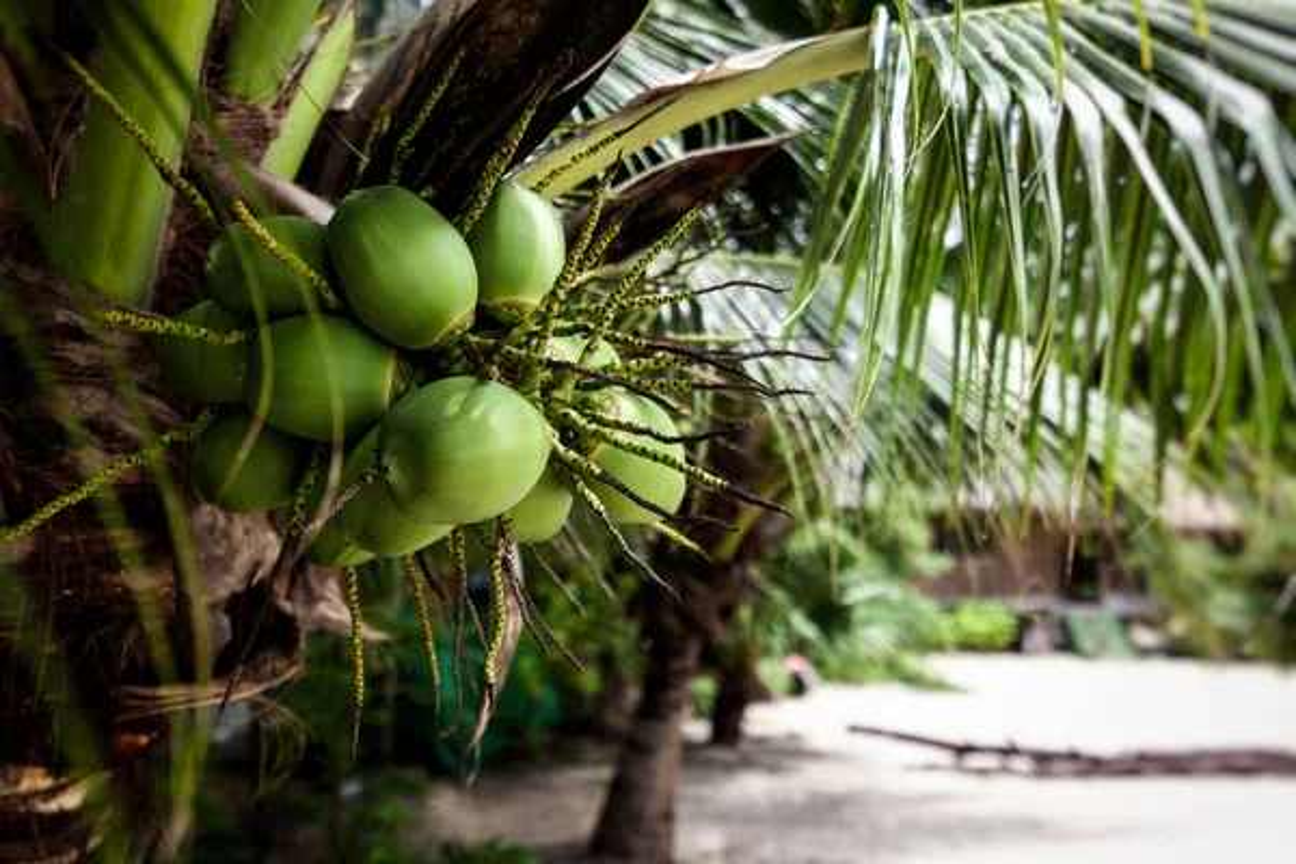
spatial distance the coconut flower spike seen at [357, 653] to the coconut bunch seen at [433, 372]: 1.2 feet.
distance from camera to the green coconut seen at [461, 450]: 6.1 feet.
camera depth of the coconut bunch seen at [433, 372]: 6.7 feet.
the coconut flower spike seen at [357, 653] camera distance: 7.0 feet.
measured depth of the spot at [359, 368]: 6.5 feet.
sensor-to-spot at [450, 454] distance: 6.1 feet.
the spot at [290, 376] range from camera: 6.3 feet.
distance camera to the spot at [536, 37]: 7.0 feet.
